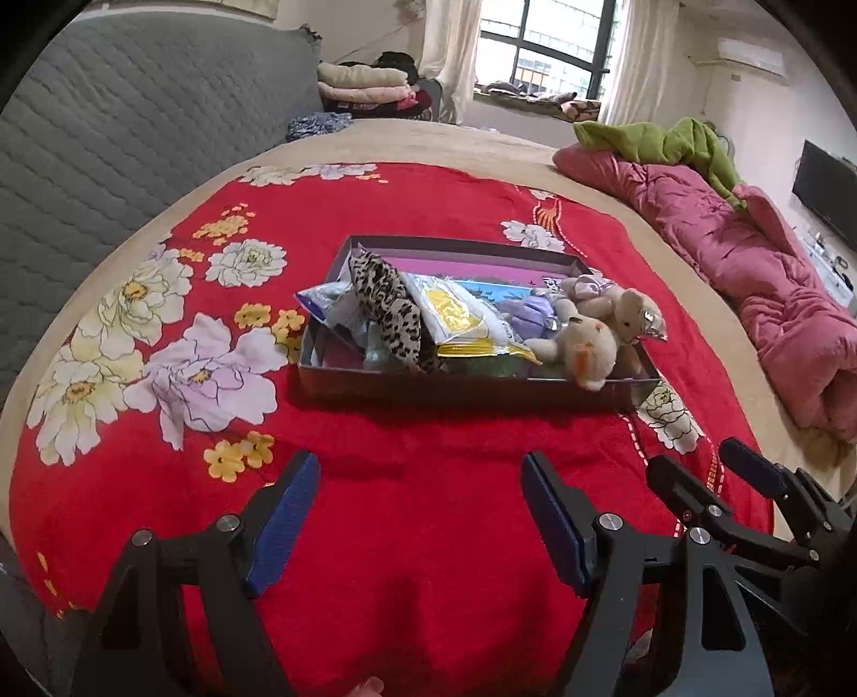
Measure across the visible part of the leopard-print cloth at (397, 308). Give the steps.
True span ≈ 3.5 cm
Edge pixels: (372, 322), (414, 299)
Apparent span = √((414 − 372)² + (322 − 299)²) = 48 px
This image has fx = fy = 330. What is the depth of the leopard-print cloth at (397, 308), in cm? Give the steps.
Depth = focal length × true span ÷ apparent span = 330 × 3.5 ÷ 48 = 24.1 cm
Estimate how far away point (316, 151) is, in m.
0.75
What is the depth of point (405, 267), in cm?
37.9
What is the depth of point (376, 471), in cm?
20.8
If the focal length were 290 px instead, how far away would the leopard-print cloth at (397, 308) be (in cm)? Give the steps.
Depth = focal length × true span ÷ apparent span = 290 × 3.5 ÷ 48 = 21.1 cm
